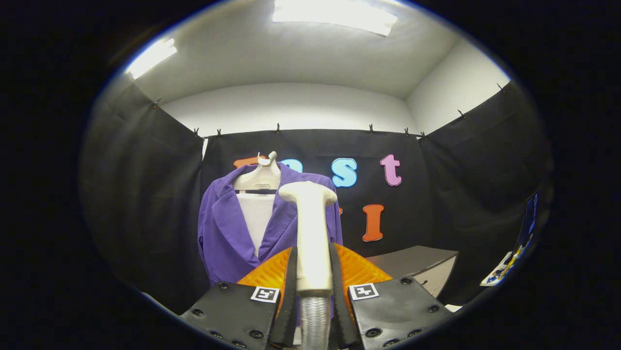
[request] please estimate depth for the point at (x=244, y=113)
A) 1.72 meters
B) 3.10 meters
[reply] A) 1.72 meters
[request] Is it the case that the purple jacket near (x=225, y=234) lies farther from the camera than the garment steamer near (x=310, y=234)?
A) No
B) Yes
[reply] B) Yes
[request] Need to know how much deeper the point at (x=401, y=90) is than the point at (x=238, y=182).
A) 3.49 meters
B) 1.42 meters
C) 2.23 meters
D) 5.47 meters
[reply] B) 1.42 meters
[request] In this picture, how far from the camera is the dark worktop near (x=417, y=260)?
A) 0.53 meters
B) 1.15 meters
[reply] A) 0.53 meters
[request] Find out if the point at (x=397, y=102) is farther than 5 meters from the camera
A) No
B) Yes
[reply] A) No
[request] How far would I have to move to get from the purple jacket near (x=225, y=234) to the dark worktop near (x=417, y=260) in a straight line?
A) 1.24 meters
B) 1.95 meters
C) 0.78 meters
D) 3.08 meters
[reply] C) 0.78 meters
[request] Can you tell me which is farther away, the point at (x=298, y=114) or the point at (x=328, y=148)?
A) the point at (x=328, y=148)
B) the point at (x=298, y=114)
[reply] B) the point at (x=298, y=114)
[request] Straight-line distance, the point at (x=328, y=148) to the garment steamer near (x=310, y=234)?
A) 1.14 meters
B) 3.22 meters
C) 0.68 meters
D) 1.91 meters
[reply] A) 1.14 meters
